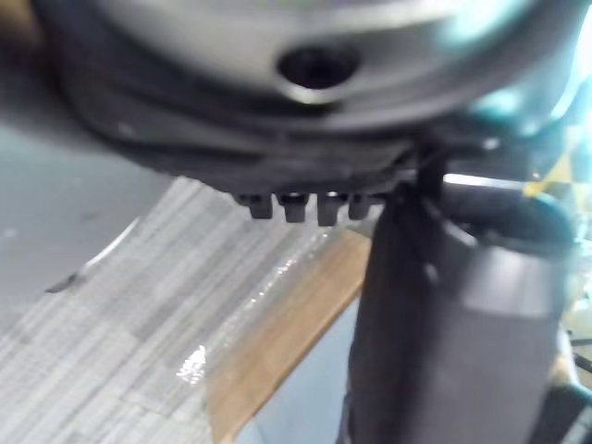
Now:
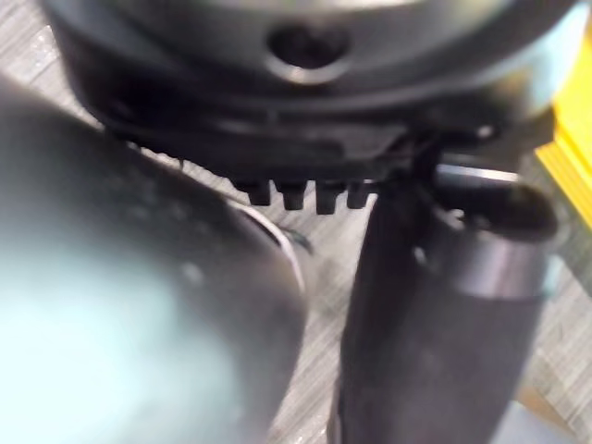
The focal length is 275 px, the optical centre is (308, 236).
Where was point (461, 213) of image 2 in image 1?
moved
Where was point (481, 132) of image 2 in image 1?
moved
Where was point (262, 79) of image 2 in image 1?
moved
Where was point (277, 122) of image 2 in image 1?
on the gripper
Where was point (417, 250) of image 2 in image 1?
on the gripper
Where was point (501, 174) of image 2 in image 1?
moved
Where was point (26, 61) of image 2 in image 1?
out of view
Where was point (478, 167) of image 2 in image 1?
moved
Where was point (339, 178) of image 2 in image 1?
on the gripper
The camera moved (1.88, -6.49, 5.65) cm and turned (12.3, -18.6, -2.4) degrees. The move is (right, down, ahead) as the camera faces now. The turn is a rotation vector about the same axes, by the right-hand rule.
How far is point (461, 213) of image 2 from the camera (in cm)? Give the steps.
Match in image 1: it moved, so can't triangulate
Depth ≈ 5.1 cm
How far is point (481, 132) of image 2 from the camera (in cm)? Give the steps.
Match in image 1: it moved, so can't triangulate
Depth ≈ 4.8 cm
